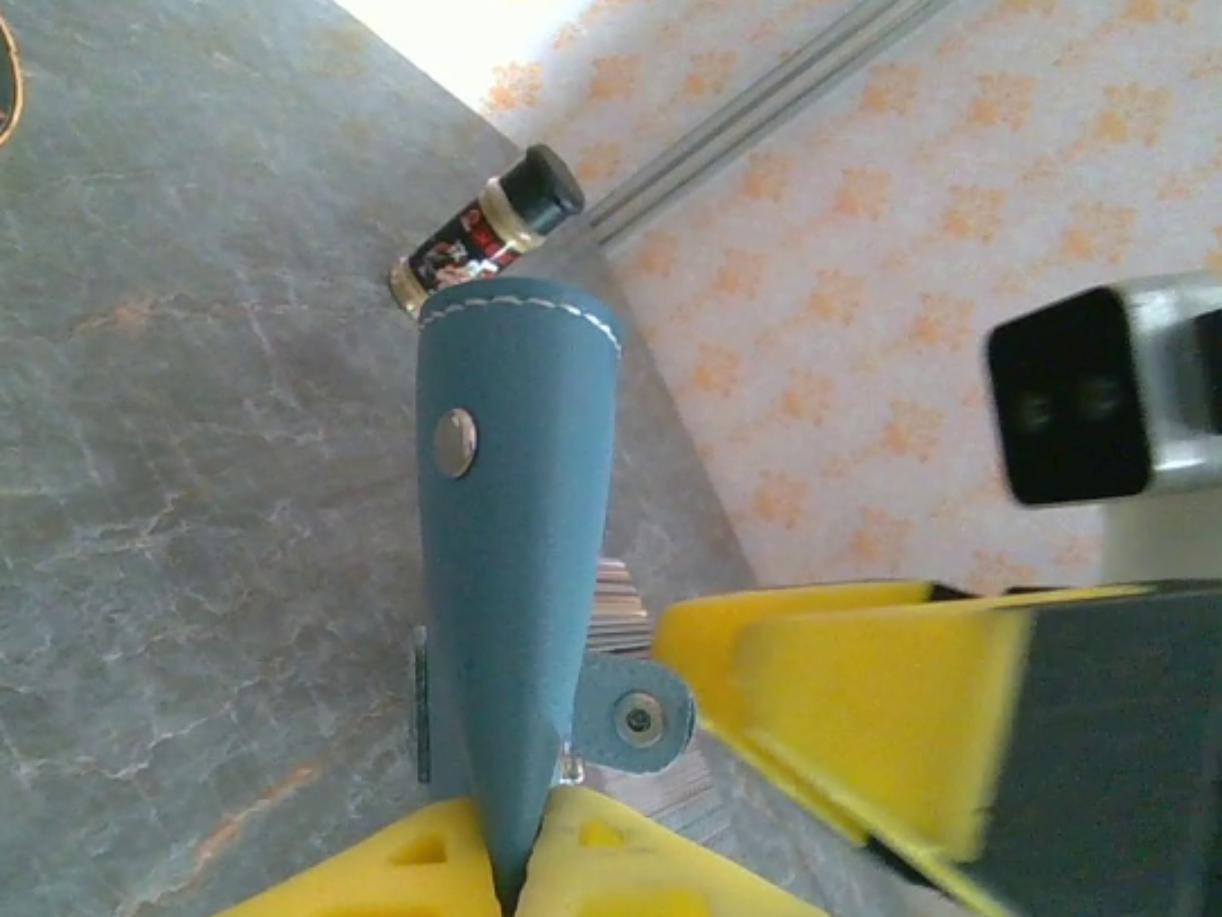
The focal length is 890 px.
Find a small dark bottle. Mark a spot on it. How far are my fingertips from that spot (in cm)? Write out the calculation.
Where the fingertips would meet: pixel (524, 843), depth ≈ 9.4 cm
Small dark bottle: pixel (536, 195), depth ≈ 43.0 cm
Ahead = object depth − fingertip depth = 43.0 − 9.4 = 33.6 cm
Right of the fingertips ≈ 1.0 cm
Down from the fingertips ≈ -18.9 cm
Distance = √(ahead² + right² + down²) = √(33.6² + 1.0² + (-18.9)²) = 38.6 cm
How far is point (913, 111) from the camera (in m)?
0.765
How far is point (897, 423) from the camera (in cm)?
73.9
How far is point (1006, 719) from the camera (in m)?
0.114
